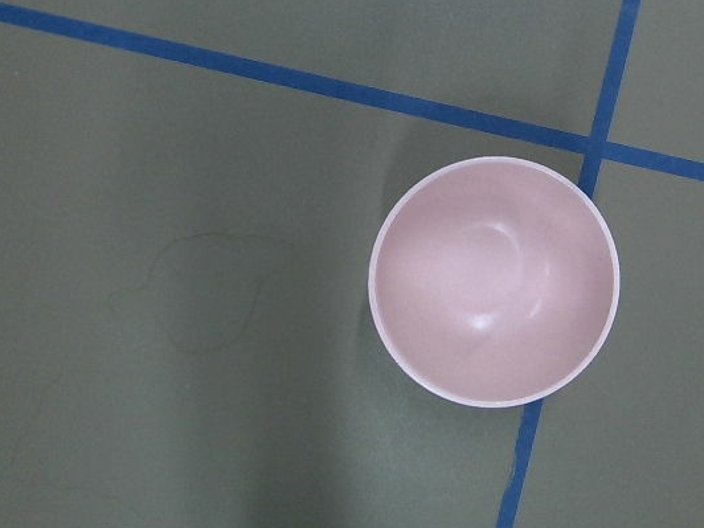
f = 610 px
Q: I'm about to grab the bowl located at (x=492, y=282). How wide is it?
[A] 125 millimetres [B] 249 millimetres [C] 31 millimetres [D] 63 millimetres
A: A
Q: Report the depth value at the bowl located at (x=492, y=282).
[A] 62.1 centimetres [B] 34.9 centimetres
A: B
